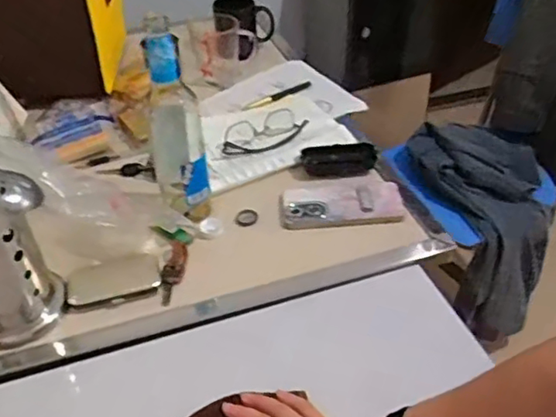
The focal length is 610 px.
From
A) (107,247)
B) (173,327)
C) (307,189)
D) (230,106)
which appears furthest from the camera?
(230,106)

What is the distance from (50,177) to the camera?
712mm

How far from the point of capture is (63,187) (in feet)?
2.34

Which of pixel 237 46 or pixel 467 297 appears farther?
pixel 467 297

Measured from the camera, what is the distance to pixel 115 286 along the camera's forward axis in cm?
73.3

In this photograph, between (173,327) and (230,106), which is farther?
(230,106)

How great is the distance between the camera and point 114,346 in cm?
67.8

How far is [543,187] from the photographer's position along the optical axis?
4.453ft

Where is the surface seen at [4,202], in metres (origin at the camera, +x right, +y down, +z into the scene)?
(-0.238, -0.005, 0.538)

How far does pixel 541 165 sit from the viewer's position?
1403 mm

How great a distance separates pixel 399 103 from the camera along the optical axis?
1.89 m

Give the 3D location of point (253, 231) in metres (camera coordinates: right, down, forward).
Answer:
(-0.032, 0.032, 0.813)

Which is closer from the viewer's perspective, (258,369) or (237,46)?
(258,369)

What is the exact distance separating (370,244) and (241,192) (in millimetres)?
197

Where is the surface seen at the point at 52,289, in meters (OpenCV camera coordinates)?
(-0.269, 0.097, 0.726)

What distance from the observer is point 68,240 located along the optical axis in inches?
32.03

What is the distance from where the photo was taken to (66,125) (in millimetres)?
984

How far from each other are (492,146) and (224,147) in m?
0.76

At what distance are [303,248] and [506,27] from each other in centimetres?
93.8

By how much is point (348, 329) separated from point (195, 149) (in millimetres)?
305

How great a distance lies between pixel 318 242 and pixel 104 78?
0.50m

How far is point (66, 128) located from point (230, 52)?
0.37 metres

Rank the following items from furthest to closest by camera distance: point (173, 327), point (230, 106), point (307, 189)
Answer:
point (230, 106), point (307, 189), point (173, 327)
